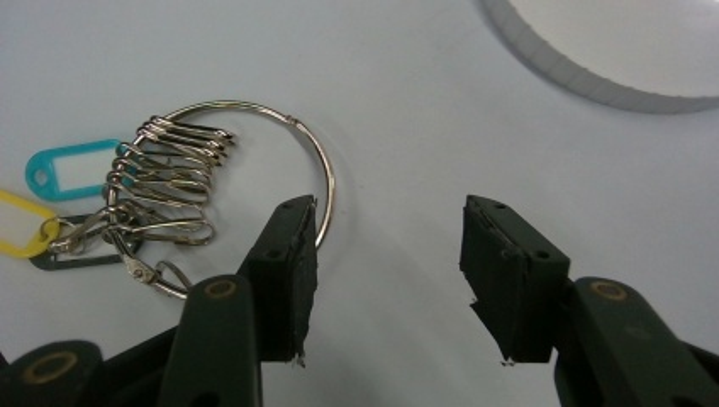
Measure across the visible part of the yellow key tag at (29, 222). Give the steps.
True size ≈ 2.3 cm
Edge pixels: (29, 202), (29, 256)
Size in the image = 256 - 202 = 54 px
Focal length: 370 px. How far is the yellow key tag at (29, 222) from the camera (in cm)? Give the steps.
Distance = focal length × true size / size in the image = 370 × 2.3 / 54 = 15.8 cm
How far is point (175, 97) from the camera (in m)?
0.17
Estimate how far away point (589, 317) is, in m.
0.06
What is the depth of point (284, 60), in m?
0.17
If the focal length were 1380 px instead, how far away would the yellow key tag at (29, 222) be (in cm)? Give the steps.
Distance = focal length × true size / size in the image = 1380 × 2.3 / 54 = 58.8 cm
